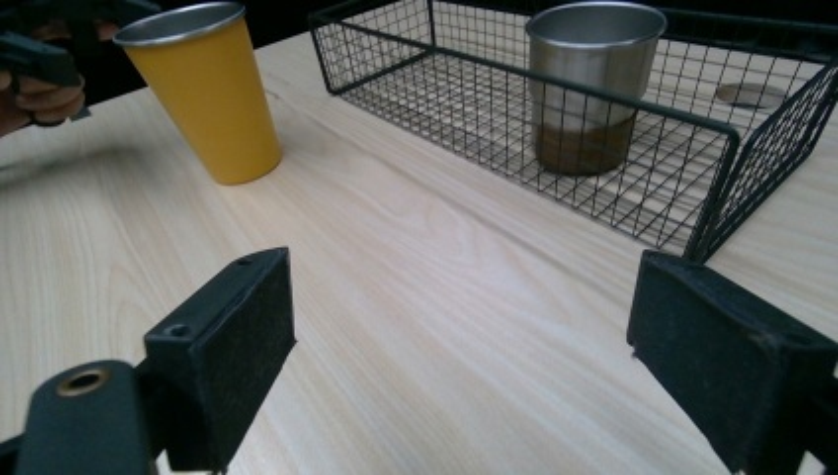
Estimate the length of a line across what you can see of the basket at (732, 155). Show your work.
True size ~ 36.9 cm
Edge pixels: (346, 99), (812, 148)
Size in pixels = sqrt((812 - 346)**2 + (148 - 99)**2) = 469 px
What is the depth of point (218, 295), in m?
0.072
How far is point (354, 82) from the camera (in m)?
0.458
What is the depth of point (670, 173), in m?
0.276
